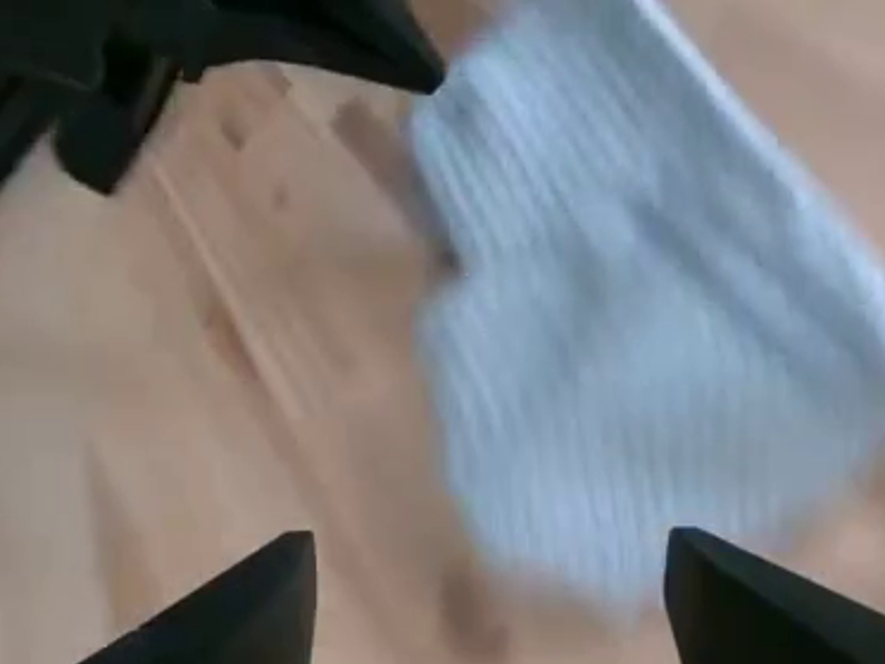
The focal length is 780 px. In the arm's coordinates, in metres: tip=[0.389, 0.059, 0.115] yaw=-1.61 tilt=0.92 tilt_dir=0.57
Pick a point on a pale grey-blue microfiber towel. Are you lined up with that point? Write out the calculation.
Pale grey-blue microfiber towel: at (688, 355)
Going straight down, the gripper lands at: (745, 631)
Gap right in the picture ~ -0.004 m
Gap up in the picture ~ 0.078 m
Picture right, in the arm's axes = (cos(yaw), sin(yaw)) = (cos(-1.61), sin(-1.61)) = (-0.039, -0.999)
Picture up, in the arm's axes = (-sin(yaw), cos(yaw)) = (0.999, -0.039)
Move = gap right * picture right + gap up * picture up = -0.004 * (-0.039, -0.999) + 0.078 * (0.999, -0.039) = (0.078, 0.001) m
New position = tip + move = (0.389, 0.059) + (0.078, 0.001) = (0.467, 0.060) m
Distance to move = sqrt(0.078**2 + 0.001**2) = 0.078 m
Lined up (within 0.02 m)? 0.078 >= 0.02, so no
